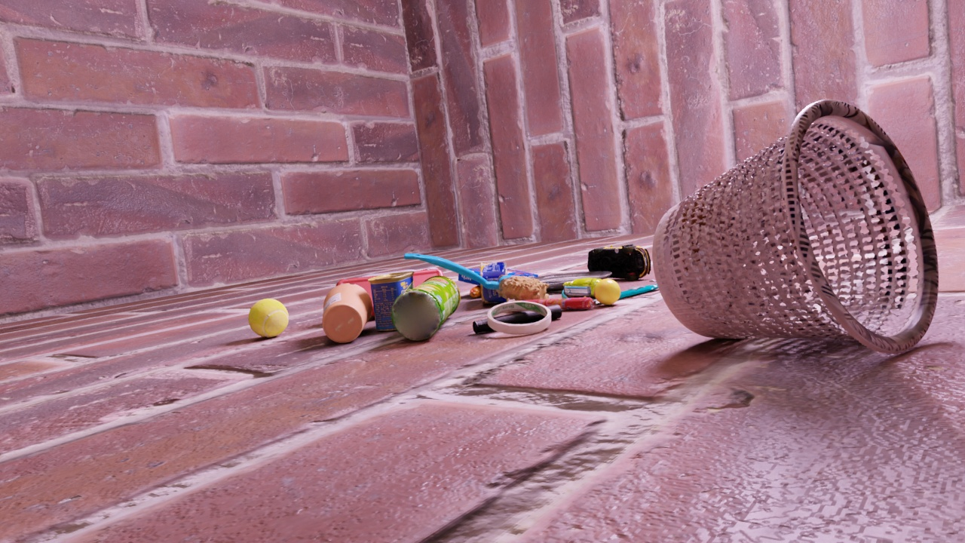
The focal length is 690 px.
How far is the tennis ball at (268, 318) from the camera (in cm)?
116.0
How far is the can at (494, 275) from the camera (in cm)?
127.0
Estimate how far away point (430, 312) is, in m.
1.00
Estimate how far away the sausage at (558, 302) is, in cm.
107.6
